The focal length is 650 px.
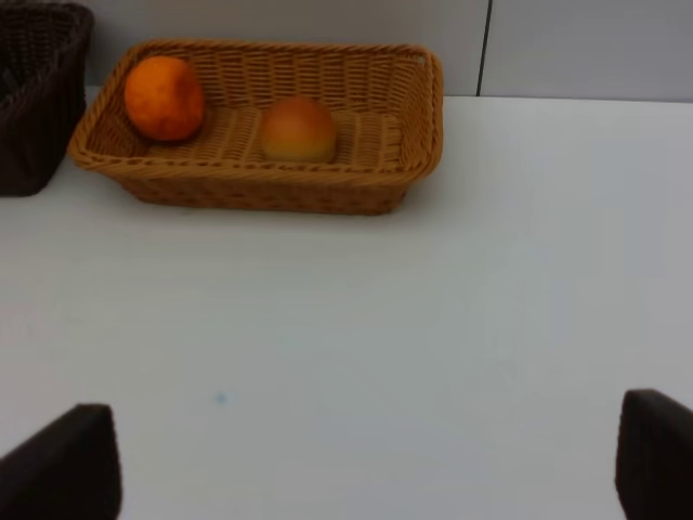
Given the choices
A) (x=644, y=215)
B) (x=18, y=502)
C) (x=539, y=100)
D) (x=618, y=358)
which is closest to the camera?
(x=18, y=502)

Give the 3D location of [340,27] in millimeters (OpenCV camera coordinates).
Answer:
(-4, -223, 616)

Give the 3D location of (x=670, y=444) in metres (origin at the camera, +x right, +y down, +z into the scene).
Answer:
(0.050, 0.027, 0.101)

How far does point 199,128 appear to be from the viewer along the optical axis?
2.038 ft

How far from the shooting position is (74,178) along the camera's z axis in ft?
1.956

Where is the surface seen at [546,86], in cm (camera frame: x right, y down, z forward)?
(19.6, -17.4, 64.0)

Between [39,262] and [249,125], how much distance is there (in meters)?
0.225

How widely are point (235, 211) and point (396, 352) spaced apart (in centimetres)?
19.8

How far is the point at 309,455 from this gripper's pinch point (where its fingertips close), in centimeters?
29.4

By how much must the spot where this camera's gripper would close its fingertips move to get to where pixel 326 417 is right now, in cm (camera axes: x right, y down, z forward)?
(-1.6, 6.6, 29.7)

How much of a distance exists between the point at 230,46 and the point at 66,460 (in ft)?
1.831

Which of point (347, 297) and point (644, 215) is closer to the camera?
point (347, 297)

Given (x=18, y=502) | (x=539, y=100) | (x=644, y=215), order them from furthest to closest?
(x=539, y=100)
(x=644, y=215)
(x=18, y=502)

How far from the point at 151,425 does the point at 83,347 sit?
8.7 cm

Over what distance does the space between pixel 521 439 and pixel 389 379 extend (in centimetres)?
9.0

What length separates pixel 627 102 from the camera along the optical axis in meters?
0.643

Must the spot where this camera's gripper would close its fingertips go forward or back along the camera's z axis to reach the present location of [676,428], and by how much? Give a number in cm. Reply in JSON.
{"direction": "back", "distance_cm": 2.0}

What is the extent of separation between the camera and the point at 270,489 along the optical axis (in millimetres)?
386

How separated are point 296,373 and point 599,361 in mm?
203

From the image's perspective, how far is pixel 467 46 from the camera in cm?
61.7

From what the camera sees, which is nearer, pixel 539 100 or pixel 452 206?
pixel 452 206

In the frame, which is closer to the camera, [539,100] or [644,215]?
[644,215]

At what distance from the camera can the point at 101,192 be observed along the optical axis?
580 millimetres

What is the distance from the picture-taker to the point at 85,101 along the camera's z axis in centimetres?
62.4

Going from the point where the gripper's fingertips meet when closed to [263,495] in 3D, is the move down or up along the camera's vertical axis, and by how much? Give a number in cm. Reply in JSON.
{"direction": "down", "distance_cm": 10.4}

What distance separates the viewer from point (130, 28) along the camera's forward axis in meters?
0.636

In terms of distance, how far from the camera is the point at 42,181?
58.3 cm
